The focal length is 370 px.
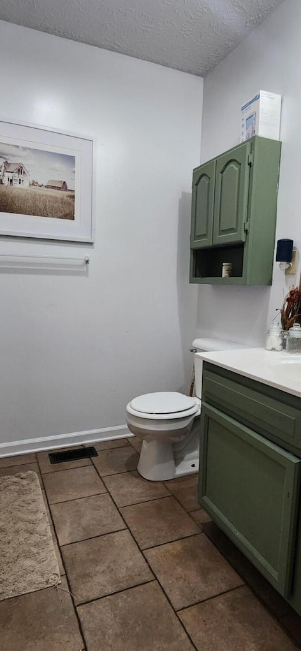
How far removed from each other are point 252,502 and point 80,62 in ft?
8.18

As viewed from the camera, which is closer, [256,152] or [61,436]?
[256,152]

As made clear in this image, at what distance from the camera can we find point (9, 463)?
2.20m

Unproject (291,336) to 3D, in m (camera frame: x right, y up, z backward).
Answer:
(0.64, -0.06, -1.66)

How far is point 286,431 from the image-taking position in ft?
3.62

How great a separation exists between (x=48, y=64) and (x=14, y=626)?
2662mm

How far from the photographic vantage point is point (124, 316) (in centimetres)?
250

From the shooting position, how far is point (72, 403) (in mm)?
2430

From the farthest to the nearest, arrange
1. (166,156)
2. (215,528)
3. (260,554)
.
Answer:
(166,156)
(215,528)
(260,554)

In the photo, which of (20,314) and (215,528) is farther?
(20,314)

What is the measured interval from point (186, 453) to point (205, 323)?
88 cm

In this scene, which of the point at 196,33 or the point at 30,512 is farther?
the point at 196,33

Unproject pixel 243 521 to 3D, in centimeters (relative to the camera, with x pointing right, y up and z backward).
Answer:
(34, -72, -131)

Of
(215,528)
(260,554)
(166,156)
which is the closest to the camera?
(260,554)

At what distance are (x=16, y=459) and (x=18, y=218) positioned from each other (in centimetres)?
145

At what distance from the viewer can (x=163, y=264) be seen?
258 centimetres

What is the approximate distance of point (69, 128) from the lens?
7.30 feet

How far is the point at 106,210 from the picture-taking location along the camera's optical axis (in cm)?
237

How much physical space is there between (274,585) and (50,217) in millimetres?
2075

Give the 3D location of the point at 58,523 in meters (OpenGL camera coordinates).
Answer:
(-0.42, -0.91, -1.67)

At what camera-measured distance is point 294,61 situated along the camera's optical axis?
1753mm

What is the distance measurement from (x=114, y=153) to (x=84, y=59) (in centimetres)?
53

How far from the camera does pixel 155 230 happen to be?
2524 mm
